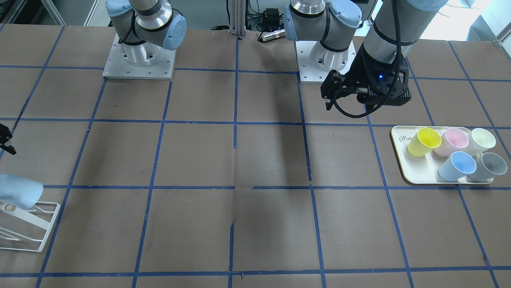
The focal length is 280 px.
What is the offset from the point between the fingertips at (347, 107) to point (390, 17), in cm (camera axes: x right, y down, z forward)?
-1.1, -10.0, -22.3
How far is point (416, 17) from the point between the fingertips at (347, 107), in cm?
26.0
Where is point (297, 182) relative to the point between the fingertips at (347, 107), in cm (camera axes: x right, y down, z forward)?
-7.8, 20.1, 24.0
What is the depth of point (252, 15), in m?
2.288
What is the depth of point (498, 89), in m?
1.104
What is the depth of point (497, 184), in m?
0.898
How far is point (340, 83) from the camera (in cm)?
54.4
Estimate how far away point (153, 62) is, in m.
1.069
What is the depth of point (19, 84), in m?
1.008
